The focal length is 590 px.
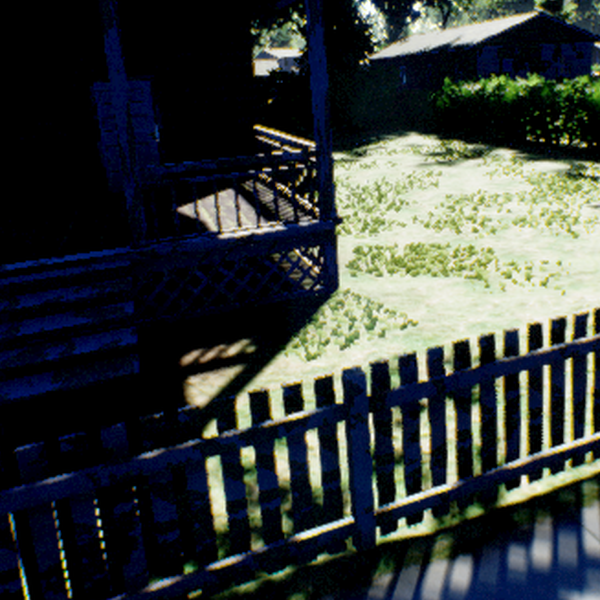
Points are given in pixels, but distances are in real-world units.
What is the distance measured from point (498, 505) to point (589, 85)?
58.3ft

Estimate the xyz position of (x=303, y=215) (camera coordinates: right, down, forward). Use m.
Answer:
(0.08, -1.32, 8.91)

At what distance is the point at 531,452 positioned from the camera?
433cm

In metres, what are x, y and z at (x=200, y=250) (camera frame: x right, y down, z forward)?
(-1.26, -0.70, 7.91)

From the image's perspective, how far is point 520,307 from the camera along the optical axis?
7.41 m

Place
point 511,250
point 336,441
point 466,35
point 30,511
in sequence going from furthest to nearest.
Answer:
point 466,35
point 511,250
point 336,441
point 30,511

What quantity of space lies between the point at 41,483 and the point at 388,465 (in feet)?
6.49

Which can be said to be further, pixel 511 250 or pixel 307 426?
pixel 511 250

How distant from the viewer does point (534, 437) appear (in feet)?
14.1

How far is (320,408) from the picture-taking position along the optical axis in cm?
370

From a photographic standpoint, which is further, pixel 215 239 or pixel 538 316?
pixel 215 239

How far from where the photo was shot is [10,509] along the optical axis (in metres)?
3.37

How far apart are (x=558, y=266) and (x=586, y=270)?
0.41m

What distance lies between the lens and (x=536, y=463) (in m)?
4.32

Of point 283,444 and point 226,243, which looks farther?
point 226,243

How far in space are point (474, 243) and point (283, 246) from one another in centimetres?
382

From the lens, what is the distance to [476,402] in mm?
5570

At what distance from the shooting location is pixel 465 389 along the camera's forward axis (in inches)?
157

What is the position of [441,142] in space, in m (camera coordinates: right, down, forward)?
(5.97, -6.65, 23.43)

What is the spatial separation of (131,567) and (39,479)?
76cm

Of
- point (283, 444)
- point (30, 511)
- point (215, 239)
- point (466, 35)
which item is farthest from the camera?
point (466, 35)

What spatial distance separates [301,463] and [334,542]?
0.64 metres

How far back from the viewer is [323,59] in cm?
738
